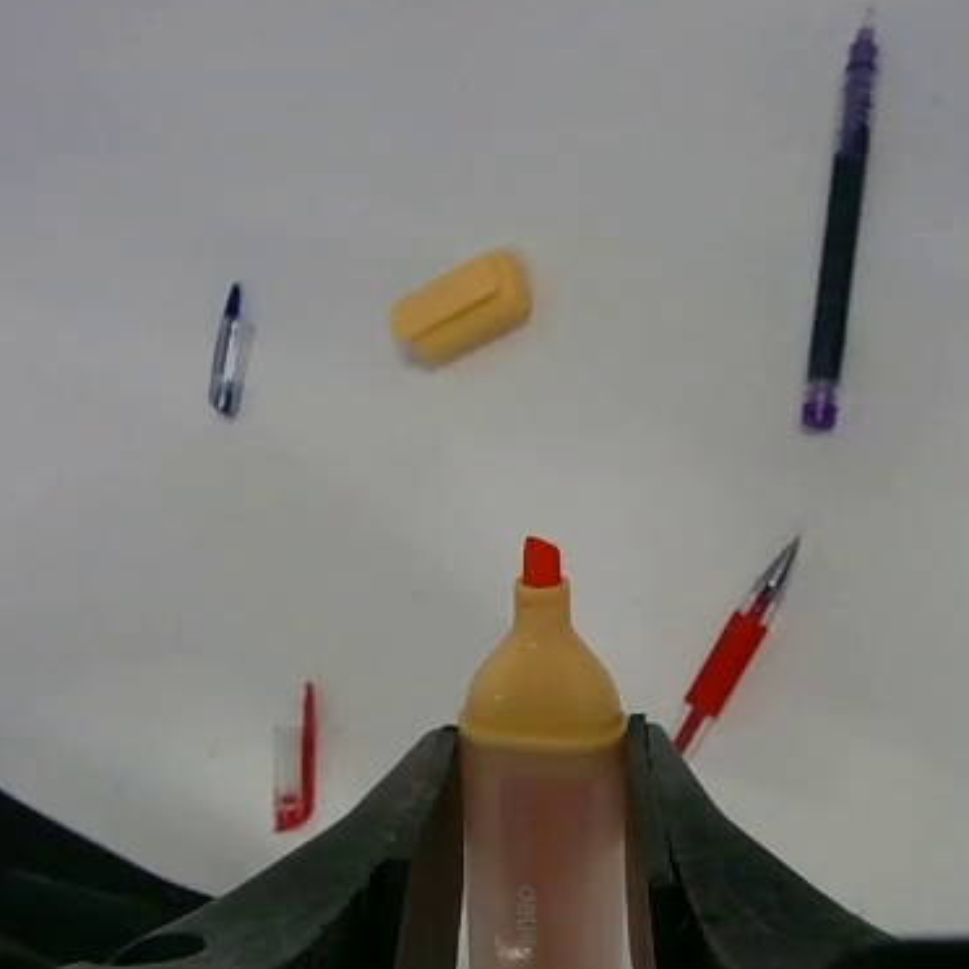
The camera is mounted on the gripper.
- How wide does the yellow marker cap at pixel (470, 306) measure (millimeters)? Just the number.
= 23
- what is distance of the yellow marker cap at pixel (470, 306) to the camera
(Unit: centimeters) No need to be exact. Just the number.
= 32
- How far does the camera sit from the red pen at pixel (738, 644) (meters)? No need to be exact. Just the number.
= 0.28
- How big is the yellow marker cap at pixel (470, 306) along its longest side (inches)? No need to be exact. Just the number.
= 2
